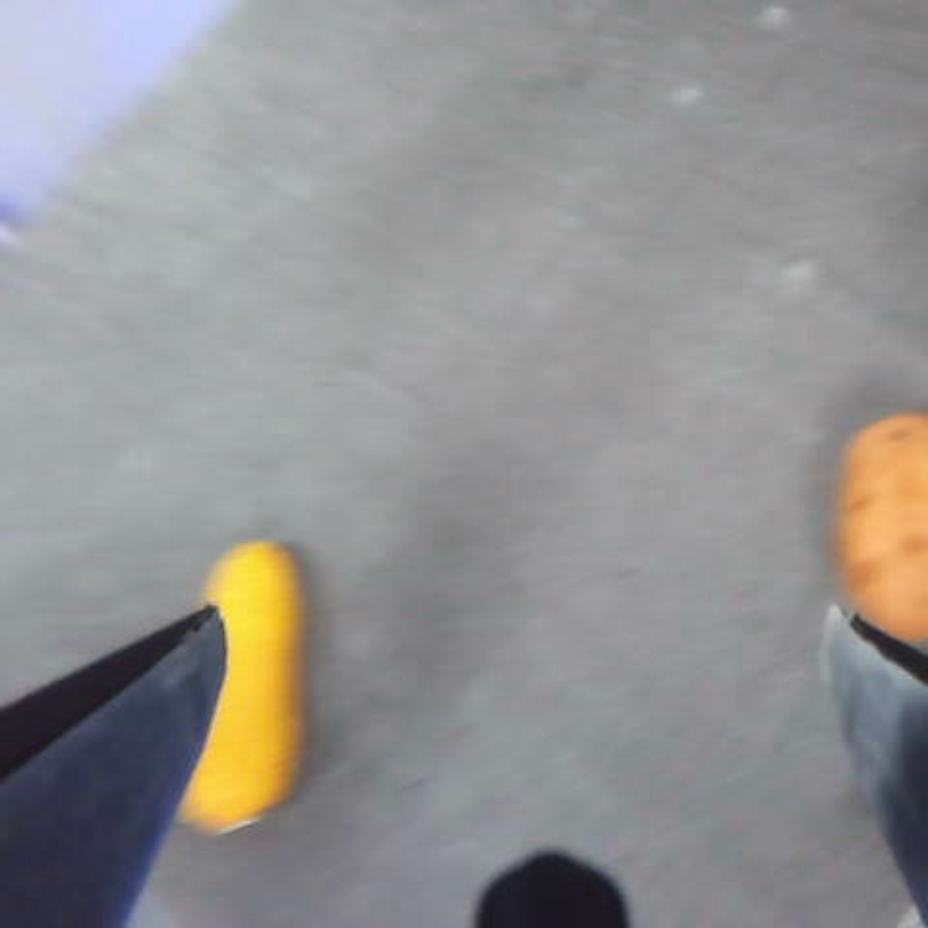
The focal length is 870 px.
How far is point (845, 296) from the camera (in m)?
0.428
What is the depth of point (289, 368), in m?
0.518
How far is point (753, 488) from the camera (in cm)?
40.5
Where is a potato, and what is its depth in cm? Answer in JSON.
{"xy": [923, 524], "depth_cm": 33.2}
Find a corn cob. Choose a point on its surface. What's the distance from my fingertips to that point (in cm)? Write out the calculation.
Where the fingertips would meet: pixel (540, 629), depth: about 13.4 cm
Corn cob: pixel (252, 681), depth: about 41.0 cm
Forward = object depth - fingertip depth = 41.0 - 13.4 = 27.6 cm
Right of the fingertips: about -13.5 cm
Down from the fingertips: about 7.7 cm
Distance = sqrt(forward^2 + right^2 + down^2) = sqrt(27.6^2 + (-13.5)^2 + 7.7^2) = 31.7 cm
